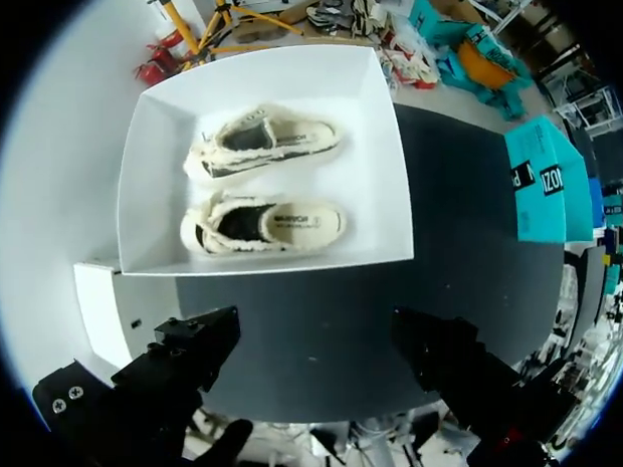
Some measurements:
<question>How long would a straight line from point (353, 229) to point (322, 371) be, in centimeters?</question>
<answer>27.1 centimeters</answer>
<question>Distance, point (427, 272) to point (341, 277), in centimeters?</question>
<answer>16.2 centimeters</answer>
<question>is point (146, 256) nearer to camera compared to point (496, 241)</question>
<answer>Yes</answer>
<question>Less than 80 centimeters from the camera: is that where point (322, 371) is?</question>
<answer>Yes</answer>
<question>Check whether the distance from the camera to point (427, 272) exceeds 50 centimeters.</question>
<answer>No</answer>
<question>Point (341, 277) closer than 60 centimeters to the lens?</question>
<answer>Yes</answer>
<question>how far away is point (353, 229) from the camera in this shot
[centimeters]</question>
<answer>33.9 centimeters</answer>
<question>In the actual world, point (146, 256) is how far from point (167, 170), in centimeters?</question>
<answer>16.3 centimeters</answer>
